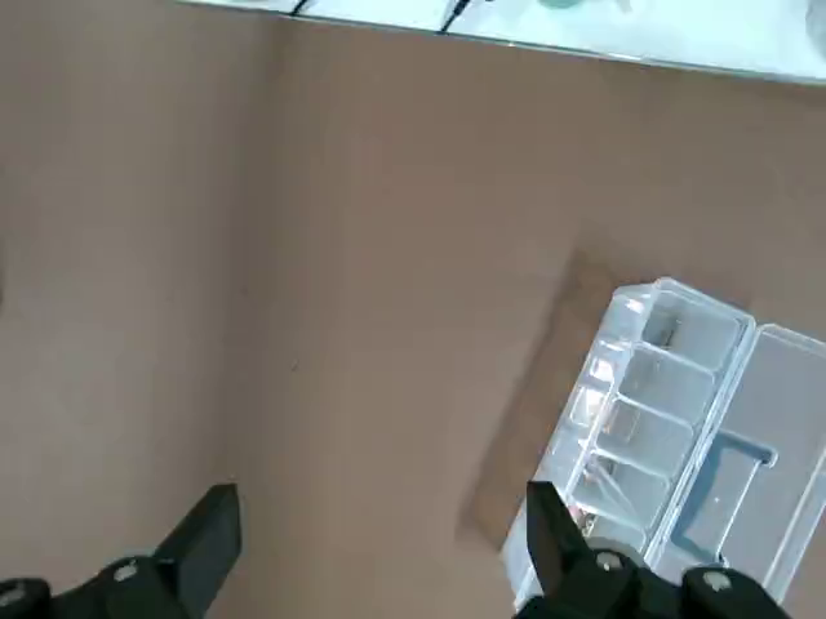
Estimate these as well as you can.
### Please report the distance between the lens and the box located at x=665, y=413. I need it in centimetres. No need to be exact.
51 cm

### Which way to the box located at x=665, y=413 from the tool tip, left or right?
right

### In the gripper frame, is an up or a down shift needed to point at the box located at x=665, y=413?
down

